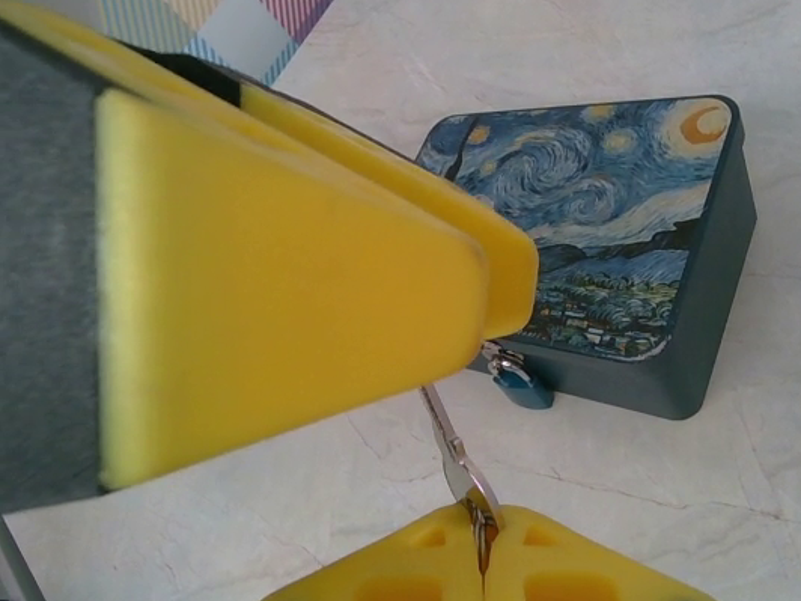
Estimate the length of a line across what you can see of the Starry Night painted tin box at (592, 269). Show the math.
Real size ≈ 14.5 cm
Endpoints: (580, 105), (603, 401)
Size in pixels = √((603 - 580)² + (401 - 105)²) = 297 px
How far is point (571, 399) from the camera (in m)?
0.31
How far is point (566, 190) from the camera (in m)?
0.27
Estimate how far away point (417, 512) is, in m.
0.32
